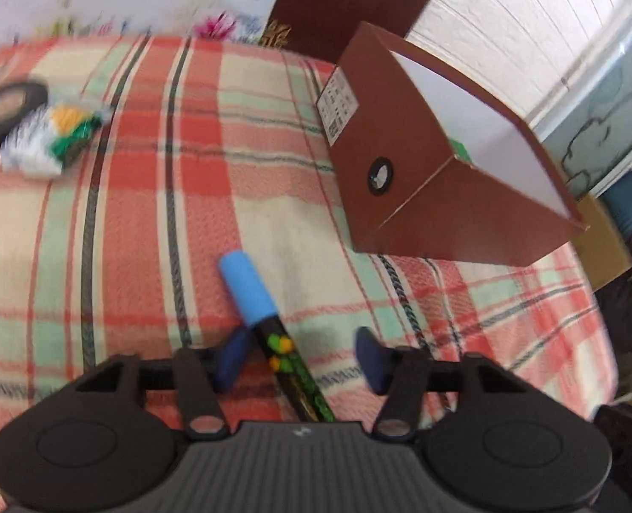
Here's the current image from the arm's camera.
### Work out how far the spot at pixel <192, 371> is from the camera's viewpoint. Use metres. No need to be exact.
0.08 m

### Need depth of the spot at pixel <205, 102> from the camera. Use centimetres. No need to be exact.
23 cm

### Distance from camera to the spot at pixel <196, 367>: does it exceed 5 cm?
yep

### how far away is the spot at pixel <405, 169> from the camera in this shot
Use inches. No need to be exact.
7 in

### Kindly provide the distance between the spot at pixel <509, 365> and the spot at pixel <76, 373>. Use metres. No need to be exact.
0.31 m

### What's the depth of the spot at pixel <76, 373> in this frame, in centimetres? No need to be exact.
11 cm

